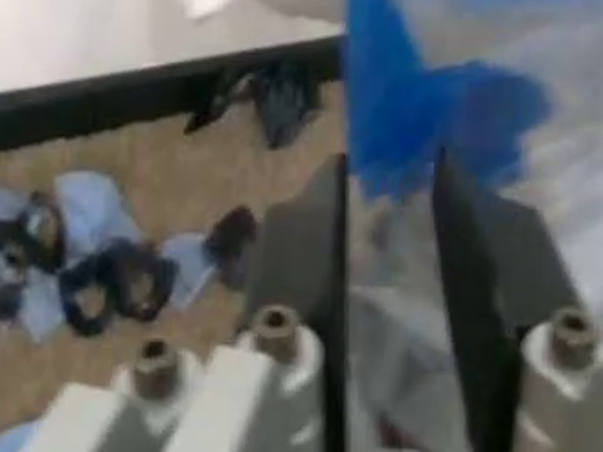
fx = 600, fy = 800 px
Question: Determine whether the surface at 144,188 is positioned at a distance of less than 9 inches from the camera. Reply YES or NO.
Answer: NO

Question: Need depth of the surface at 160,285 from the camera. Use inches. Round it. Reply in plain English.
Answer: 20 inches, roughly.

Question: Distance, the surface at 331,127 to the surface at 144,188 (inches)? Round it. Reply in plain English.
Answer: It's about 8 inches.

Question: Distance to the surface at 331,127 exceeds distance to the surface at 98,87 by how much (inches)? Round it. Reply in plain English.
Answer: The surface at 331,127 is 4 inches farther back.

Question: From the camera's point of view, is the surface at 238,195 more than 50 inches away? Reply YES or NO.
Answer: NO

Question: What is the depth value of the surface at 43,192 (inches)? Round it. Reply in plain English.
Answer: About 19 inches.

